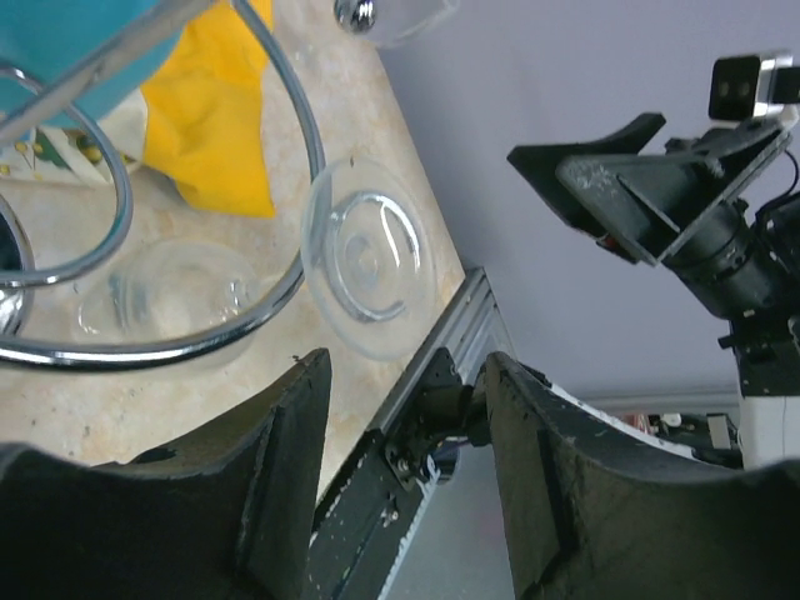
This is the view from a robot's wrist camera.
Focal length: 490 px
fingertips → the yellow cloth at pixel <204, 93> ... 0.304 m.
